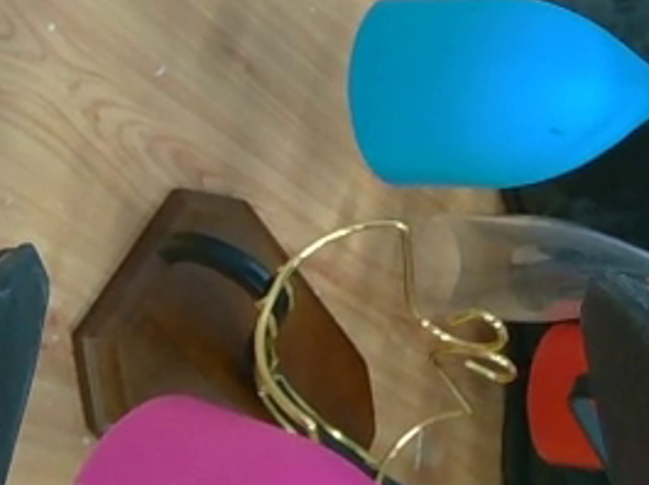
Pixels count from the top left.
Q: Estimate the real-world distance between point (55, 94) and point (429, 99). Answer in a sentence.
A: The distance is about 16.6cm.
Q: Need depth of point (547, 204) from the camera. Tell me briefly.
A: About 67.6cm.
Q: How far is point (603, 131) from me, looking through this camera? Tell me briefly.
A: Looks like 35.0cm.
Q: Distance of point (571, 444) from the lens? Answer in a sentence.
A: Its depth is about 55.7cm.
